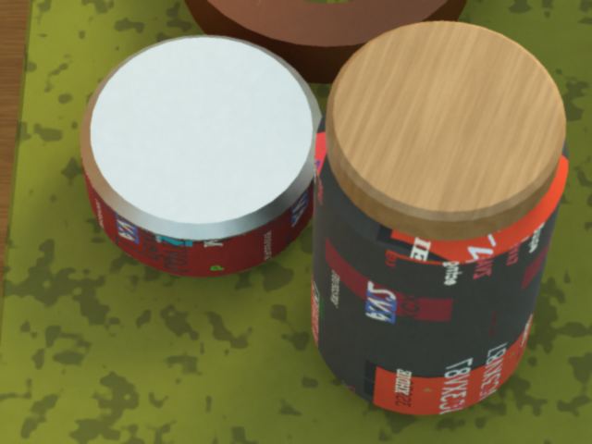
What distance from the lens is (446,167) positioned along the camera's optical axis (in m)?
0.534

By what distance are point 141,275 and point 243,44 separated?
0.294 feet

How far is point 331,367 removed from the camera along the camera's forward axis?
63.8 cm

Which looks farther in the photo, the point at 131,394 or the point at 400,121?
the point at 131,394

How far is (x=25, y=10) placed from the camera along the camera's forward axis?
1.537 m

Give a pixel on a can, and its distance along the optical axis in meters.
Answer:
[201, 155], 0.650 meters

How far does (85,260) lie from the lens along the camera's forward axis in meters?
0.669

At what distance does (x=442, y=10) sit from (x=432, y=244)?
0.180m

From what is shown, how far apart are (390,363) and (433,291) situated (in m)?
0.053

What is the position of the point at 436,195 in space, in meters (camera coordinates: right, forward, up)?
(0.039, 0.530, 0.007)

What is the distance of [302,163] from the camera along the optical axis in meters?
0.648

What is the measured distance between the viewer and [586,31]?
28.34 inches

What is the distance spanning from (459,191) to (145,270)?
0.559ft

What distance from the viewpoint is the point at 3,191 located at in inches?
57.09

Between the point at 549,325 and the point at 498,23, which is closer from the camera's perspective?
the point at 549,325

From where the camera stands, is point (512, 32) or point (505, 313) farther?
point (512, 32)

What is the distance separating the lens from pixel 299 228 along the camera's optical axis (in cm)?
66.4

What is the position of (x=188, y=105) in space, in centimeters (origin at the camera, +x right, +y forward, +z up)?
(-3.8, 66.0, 4.0)
